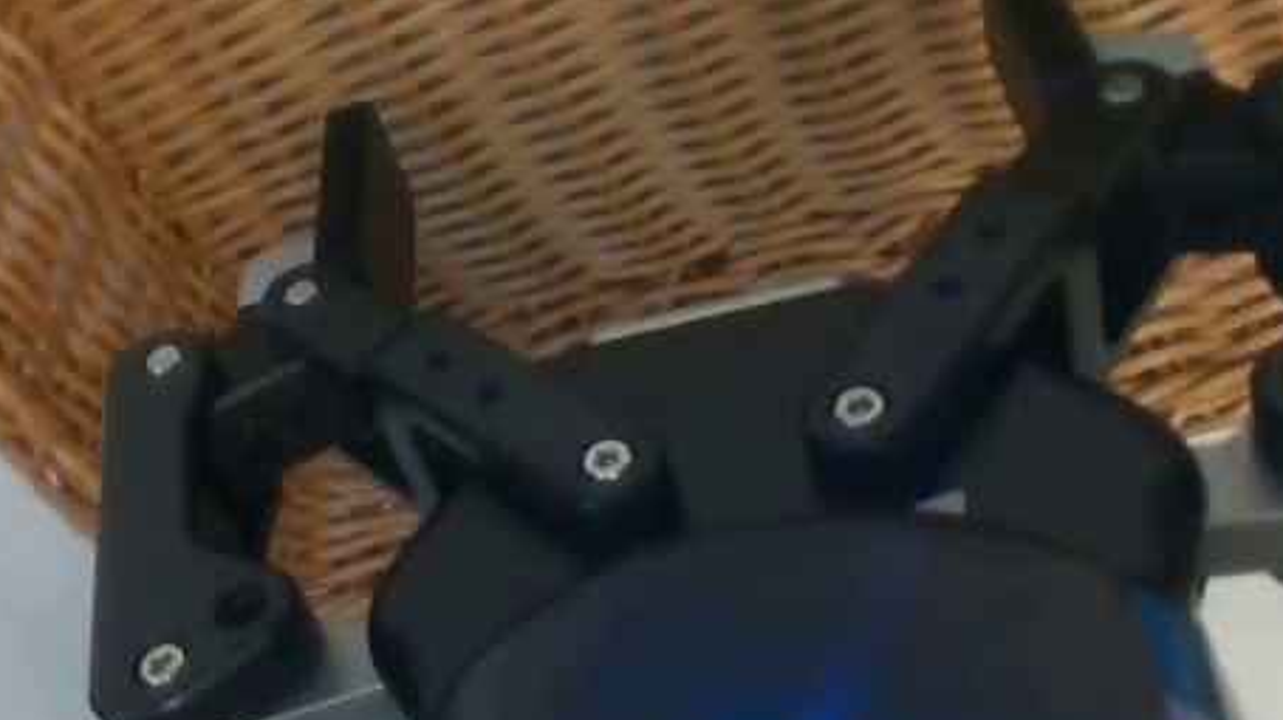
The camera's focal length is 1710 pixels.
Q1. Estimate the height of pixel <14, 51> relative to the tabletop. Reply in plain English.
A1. It's 0.019 m up.

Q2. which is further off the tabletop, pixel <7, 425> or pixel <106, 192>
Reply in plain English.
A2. Pixel <7, 425> is higher.

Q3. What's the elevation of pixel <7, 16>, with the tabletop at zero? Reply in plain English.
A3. It's 0.015 m up.

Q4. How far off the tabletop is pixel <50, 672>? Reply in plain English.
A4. It's 0.000 m up.

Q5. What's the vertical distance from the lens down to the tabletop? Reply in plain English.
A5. The camera is at 0.285 m.

